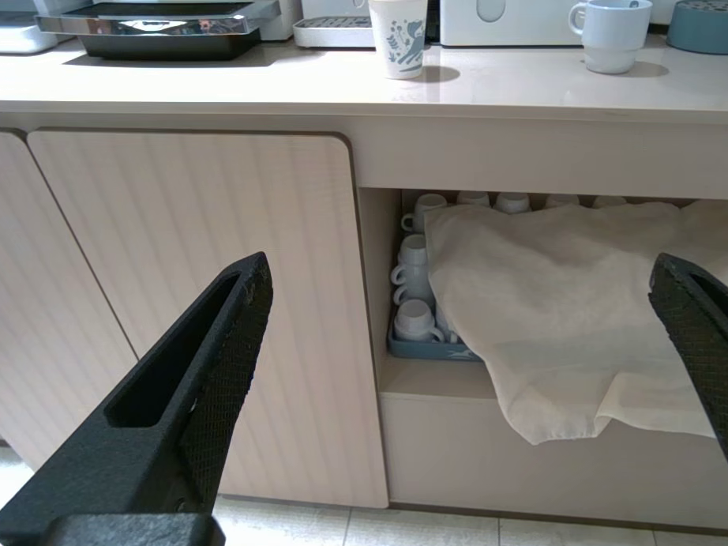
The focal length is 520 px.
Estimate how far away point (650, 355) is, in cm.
84.1
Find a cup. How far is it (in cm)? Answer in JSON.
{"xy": [407, 26], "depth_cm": 58.6}
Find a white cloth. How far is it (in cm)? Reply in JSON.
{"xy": [540, 273], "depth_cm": 84.7}
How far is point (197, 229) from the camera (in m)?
0.683
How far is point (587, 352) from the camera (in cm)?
85.6
